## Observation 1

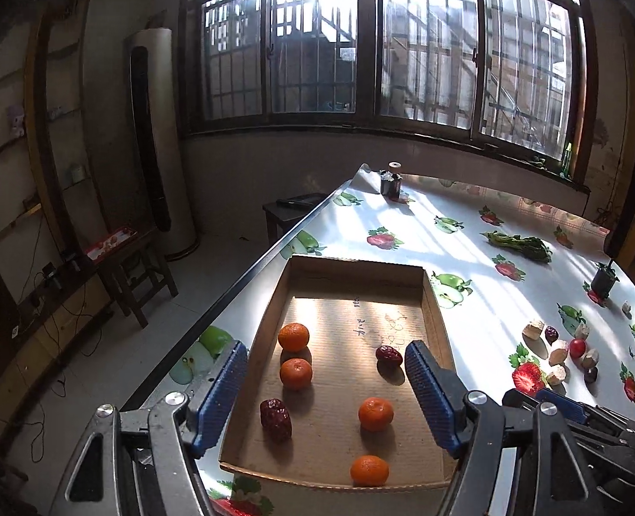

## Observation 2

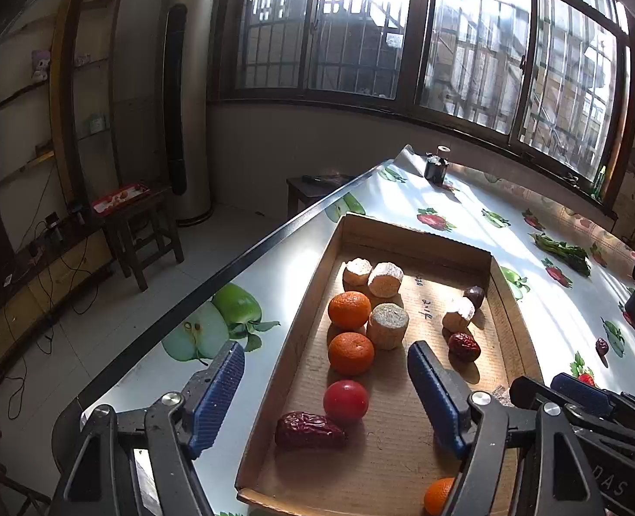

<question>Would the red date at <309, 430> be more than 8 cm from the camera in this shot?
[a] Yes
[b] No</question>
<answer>a</answer>
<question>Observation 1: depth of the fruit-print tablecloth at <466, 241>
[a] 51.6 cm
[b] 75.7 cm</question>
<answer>a</answer>
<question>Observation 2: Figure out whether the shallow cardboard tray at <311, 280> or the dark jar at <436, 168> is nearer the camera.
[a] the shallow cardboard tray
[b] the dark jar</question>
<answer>a</answer>
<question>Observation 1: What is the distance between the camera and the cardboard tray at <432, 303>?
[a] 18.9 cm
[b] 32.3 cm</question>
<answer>b</answer>
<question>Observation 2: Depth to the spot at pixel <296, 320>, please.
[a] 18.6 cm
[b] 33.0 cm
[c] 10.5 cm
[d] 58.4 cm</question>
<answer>a</answer>
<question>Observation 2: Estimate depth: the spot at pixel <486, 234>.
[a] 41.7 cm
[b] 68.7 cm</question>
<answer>a</answer>
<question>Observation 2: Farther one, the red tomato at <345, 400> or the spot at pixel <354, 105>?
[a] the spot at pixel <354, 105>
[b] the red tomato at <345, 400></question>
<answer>a</answer>
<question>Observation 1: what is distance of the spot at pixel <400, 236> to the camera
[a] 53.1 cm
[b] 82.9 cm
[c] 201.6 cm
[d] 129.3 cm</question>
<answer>a</answer>
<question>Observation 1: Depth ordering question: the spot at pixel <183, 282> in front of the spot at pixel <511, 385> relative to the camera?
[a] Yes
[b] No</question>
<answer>b</answer>
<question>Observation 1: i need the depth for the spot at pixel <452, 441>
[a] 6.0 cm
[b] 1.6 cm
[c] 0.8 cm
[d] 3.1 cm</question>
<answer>a</answer>
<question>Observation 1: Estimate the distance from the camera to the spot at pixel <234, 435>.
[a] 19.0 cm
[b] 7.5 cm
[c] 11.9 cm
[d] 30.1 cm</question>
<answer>a</answer>
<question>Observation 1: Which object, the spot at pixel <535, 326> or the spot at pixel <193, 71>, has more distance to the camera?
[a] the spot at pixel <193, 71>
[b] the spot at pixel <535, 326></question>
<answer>a</answer>
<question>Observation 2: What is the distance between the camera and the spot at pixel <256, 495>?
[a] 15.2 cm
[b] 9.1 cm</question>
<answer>b</answer>
